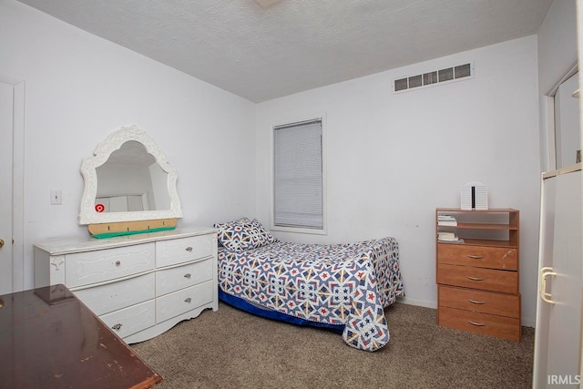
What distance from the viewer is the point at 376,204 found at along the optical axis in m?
3.23

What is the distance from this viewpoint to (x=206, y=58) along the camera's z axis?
2.81 m

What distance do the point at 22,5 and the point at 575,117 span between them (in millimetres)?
4038

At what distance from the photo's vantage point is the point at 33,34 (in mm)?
2051

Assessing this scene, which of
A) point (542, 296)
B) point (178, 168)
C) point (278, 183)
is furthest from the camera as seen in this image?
point (278, 183)

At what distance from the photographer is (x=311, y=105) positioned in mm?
3691

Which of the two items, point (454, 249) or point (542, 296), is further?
point (454, 249)

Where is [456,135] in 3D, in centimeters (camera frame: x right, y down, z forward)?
(171, -61, 280)

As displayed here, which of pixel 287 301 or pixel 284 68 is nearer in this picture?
pixel 287 301

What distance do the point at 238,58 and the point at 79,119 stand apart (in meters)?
1.55

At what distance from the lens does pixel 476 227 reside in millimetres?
2406

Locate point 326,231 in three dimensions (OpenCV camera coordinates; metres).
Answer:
(0.46, 0.49, 3.56)

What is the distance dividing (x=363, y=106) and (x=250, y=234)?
208cm

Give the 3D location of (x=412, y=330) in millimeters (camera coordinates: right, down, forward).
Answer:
(1064, 1196, 2391)

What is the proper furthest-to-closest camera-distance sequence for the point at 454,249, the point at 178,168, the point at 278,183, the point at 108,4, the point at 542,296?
1. the point at 278,183
2. the point at 178,168
3. the point at 454,249
4. the point at 108,4
5. the point at 542,296

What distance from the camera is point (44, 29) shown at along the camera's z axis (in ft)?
6.89

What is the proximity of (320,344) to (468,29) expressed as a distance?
9.71 ft

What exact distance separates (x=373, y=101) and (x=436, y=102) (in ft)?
2.23

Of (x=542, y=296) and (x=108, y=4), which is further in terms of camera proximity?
(x=108, y=4)

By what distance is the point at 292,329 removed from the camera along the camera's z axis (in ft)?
8.02

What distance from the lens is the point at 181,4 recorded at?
6.59ft

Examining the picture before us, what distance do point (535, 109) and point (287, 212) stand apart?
291 cm

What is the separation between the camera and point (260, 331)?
2.41 m
